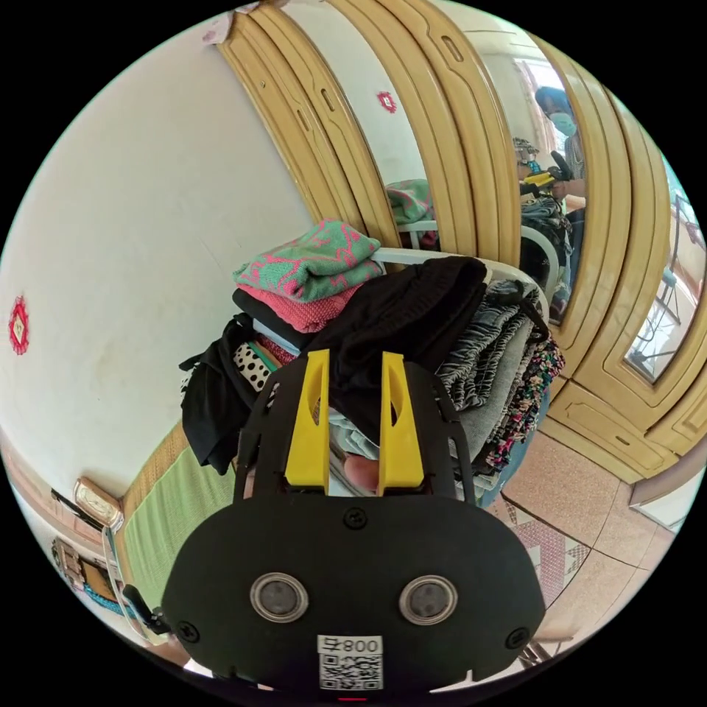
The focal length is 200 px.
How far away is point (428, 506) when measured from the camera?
0.046m

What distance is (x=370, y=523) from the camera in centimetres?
4.3

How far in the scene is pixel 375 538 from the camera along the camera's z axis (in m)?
0.039

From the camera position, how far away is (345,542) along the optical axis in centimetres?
3.9

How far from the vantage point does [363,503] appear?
1.87 inches

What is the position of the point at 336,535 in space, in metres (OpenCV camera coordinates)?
(-0.004, 0.044, 0.040)

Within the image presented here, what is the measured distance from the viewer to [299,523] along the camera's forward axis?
1.66 inches

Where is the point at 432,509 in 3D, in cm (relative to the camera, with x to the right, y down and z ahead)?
(2.1, 4.1, 4.5)

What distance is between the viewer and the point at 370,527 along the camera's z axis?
4.2 centimetres

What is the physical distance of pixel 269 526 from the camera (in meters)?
0.040

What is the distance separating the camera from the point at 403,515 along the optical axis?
44 mm
